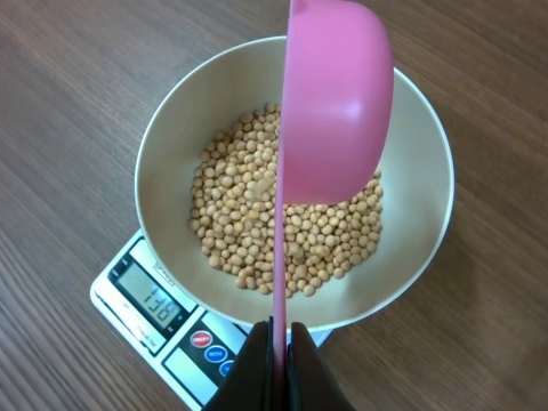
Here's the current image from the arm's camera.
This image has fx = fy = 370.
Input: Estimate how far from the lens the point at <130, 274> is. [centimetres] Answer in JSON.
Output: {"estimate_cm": 27.0}
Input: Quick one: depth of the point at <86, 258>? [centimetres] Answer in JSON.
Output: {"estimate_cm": 29.5}
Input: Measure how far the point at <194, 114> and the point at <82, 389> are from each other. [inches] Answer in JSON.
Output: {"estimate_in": 8.3}
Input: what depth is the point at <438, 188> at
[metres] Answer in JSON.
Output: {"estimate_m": 0.194}
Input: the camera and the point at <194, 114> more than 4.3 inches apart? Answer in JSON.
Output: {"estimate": true}
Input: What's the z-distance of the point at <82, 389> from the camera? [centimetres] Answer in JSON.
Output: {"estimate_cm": 26.5}
